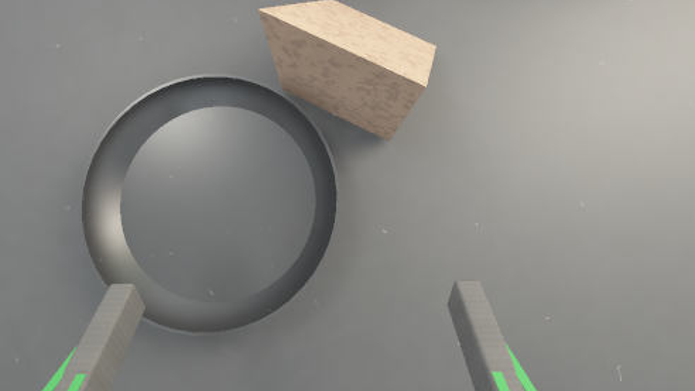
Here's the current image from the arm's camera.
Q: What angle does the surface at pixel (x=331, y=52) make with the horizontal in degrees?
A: About 90°
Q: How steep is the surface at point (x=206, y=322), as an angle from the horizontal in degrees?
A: About 57°
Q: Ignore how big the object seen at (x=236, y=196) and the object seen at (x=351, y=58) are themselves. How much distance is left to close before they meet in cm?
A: About 0.6 centimeters
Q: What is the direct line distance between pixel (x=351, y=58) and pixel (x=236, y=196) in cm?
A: About 8.7 centimeters
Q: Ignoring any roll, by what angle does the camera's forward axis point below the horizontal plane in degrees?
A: About 83°
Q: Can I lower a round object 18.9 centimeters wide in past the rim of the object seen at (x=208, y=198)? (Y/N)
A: N
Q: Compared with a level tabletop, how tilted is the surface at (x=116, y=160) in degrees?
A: About 49°
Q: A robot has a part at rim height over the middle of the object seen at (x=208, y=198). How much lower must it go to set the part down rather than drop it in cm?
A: About 1.3 centimeters
